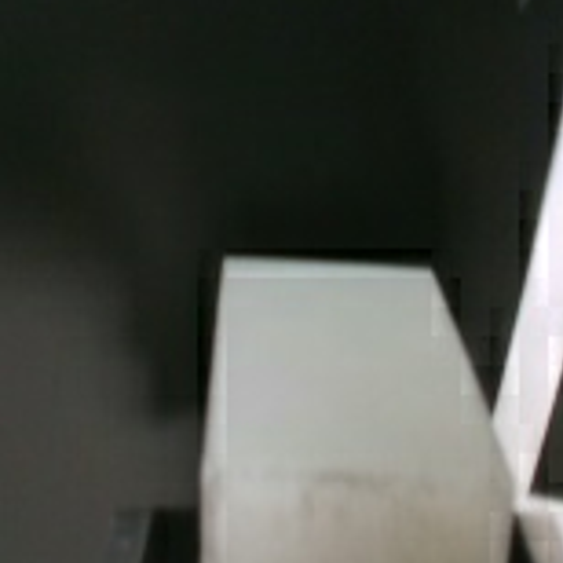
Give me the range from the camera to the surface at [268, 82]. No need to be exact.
Roughly 9 centimeters.

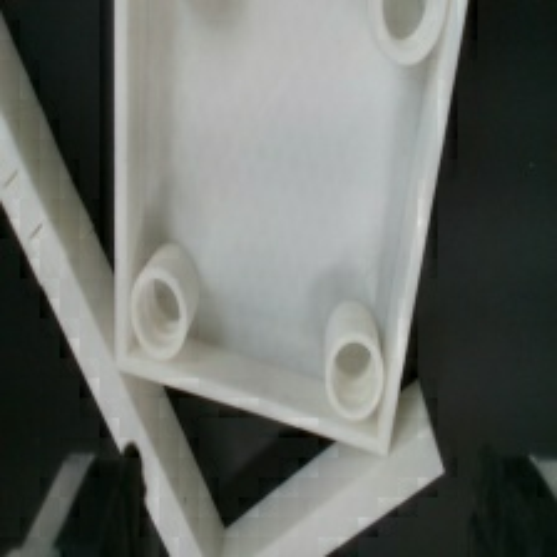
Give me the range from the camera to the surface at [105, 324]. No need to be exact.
Roughly 23 centimeters.

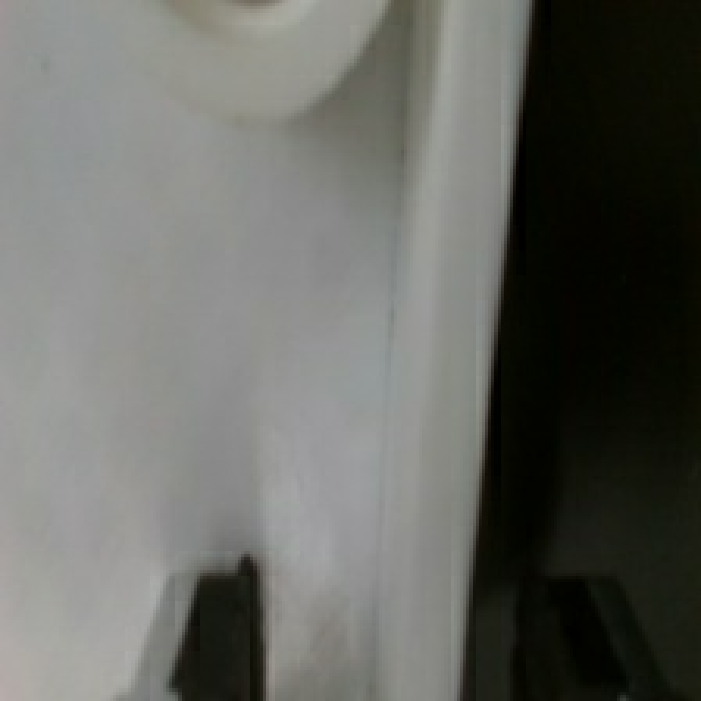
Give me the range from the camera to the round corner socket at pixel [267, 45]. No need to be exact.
Roughly 4 centimeters.

